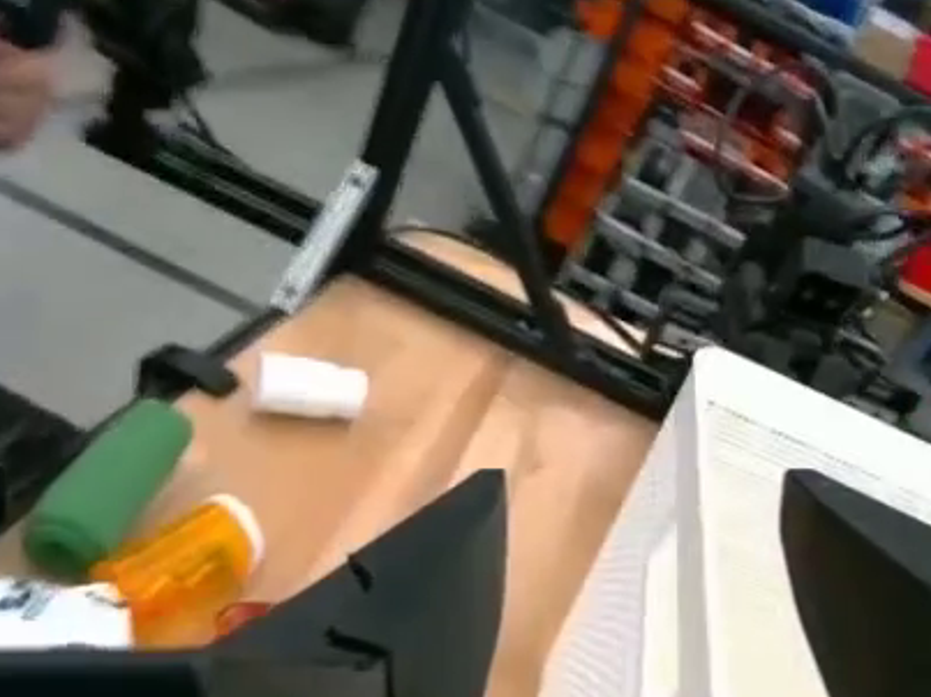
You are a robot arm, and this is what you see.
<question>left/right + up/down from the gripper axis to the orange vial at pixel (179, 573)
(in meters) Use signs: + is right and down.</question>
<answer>-0.201, 0.164</answer>
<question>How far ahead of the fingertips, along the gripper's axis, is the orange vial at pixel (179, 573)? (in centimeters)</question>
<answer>20.6</answer>
